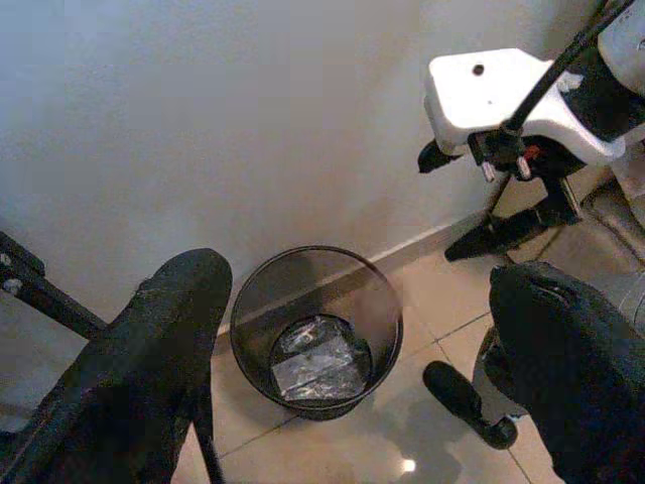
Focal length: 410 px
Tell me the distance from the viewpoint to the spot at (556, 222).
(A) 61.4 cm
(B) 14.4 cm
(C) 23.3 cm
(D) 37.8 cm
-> C
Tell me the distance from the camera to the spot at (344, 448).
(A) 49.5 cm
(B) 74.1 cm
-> B
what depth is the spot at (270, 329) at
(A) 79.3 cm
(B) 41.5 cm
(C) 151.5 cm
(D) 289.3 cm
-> A
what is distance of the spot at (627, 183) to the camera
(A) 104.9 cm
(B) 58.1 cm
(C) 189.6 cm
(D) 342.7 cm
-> B
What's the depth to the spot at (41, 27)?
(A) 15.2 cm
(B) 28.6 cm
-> B
